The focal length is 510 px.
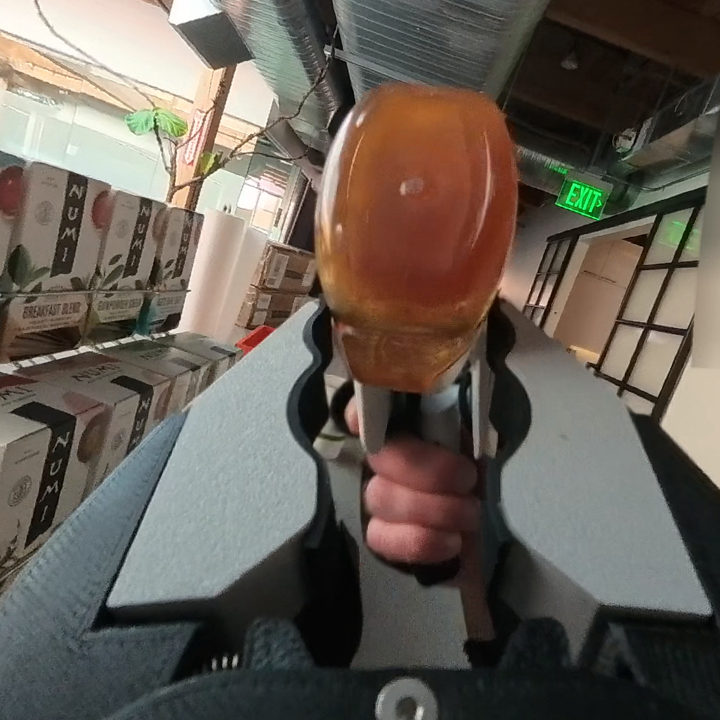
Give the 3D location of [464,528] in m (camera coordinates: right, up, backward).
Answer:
(0.056, -0.085, -0.257)

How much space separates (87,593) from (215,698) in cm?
2.5

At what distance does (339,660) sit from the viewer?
37.9 centimetres

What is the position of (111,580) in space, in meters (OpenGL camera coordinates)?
(-0.031, -0.028, -0.069)

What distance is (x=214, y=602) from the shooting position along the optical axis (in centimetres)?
6.5

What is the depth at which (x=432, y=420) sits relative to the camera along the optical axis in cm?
27.9

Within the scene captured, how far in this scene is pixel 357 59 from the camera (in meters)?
3.070

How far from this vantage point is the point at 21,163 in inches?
12.79

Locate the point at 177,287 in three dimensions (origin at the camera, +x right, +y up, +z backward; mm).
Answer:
(-191, 81, -584)

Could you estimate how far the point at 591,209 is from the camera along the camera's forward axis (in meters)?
3.776

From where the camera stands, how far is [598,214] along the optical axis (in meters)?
3.788

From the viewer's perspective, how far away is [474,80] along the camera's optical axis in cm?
277.2

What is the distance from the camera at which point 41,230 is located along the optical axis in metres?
0.356
